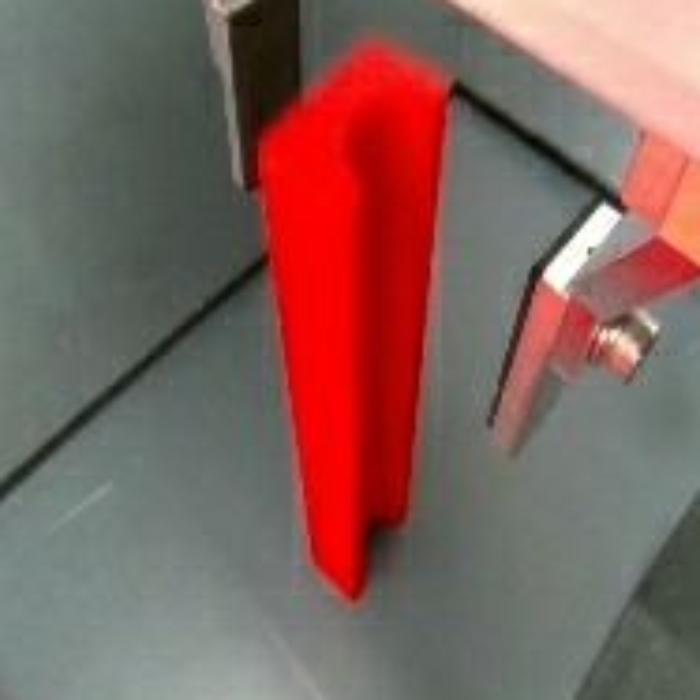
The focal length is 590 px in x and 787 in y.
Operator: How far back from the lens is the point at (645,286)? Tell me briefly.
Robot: Close to 101 millimeters.
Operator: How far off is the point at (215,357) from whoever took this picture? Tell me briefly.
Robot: It's about 283 millimeters away.
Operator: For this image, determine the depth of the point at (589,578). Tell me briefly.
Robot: Around 230 millimeters.
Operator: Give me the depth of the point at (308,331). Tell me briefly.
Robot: 140 millimeters or so.
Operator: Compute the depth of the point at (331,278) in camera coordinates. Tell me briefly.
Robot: About 122 millimeters from the camera.
